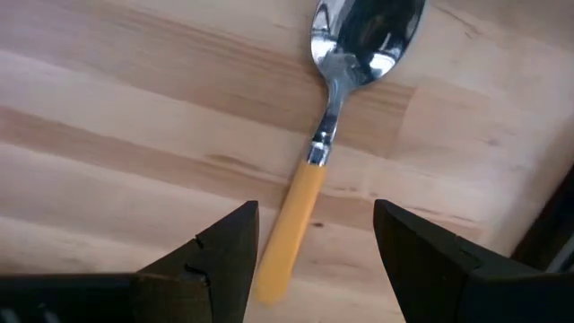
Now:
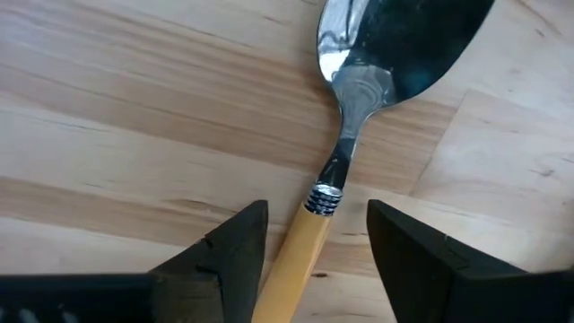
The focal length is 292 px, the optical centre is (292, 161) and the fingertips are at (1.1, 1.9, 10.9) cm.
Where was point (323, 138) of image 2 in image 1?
[315, 109]
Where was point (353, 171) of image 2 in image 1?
[340, 135]
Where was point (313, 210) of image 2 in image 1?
[310, 162]
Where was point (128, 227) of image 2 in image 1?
[182, 177]
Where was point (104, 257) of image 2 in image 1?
[163, 202]
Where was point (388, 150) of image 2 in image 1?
[365, 120]
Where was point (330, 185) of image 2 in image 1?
[322, 143]
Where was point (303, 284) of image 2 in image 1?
[300, 238]
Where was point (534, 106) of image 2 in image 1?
[474, 88]
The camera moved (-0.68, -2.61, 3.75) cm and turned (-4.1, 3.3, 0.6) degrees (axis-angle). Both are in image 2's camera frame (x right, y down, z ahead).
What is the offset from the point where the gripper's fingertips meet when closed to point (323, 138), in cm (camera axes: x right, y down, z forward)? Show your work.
In image 1: (315, 109)
Lens distortion: small
Without the rotation = (315, 109) rotated by (4.1, -3.3, -0.6) degrees = (298, 87)
Disparity in y = 87 - 138 = -51 px
Pixels from centre = 87 - 161 = -74 px
Depth = (focal length × move down - pixels from centre × move ahead) / disparity = (292 × (-2.61) - (-74) × 3.75) / (-51) = (-762.12 - (-277.5)) / (-51) = -484.62 / (-51) = 9.5 cm
Right of the camera = (x - centre x) × depth / focal length = (323 - 292) × 9.5 / 292 = 1.0 cm
Down from the camera = (y - centre y) × depth / focal length = (138 - 161) × 9.5 / 292 = -0.7 cm
Offset = (right, down, depth) - fingertips = (1.0, -0.7, 9.5) - (1.1, 1.9, 10.9) = (-0.1, -2.6, -1.4) cm
Would closing now pinch that exact spot? no
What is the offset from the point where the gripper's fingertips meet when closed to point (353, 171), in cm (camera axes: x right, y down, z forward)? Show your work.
In image 1: (340, 135)
Lens distortion: small
Without the rotation = (340, 135) rotated by (4.1, -3.3, -0.6) degrees = (323, 114)
Disparity in y = 114 - 171 = -57 px
Pixels from centre = 114 - 161 = -47 px
Depth = (focal length × move down - pixels from centre × move ahead) / disparity = (292 × (-2.61) - (-47) × 3.75) / (-57) = (-762.12 - (-176.25)) / (-57) = -585.87 / (-57) = 10.3 cm
Right of the camera = (x - centre x) × depth / focal length = (353 - 292) × 10.3 / 292 = 2.2 cm
Down from the camera = (y - centre y) × depth / focal length = (171 - 161) × 10.3 / 292 = 0.4 cm
Offset = (right, down, depth) - fingertips = (2.2, 0.4, 10.3) - (1.1, 1.9, 10.9) = (1.1, -1.5, -0.6) cm
Would closing now pinch that exact spot? maybe
